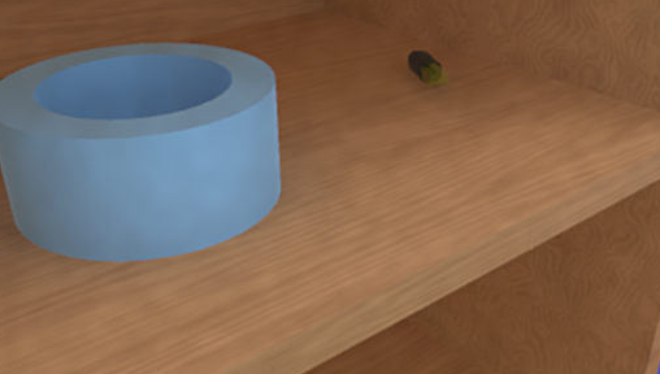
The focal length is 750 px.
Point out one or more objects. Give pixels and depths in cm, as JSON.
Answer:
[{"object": "plug", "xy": [428, 69], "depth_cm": 43.2}]

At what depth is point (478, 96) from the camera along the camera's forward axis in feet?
1.374

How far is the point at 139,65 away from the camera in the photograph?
334 mm

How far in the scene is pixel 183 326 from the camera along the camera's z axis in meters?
0.237

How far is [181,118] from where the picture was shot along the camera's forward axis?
10.44 inches

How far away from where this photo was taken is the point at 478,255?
0.932ft

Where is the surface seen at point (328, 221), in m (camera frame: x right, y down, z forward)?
(-0.001, 0.014, 0.296)

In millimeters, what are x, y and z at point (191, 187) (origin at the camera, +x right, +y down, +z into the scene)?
(-49, 0, 266)

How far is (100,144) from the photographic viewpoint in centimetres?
25.1

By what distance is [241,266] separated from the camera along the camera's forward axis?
0.878 ft

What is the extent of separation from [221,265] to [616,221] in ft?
0.875

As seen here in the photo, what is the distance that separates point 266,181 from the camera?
296 millimetres
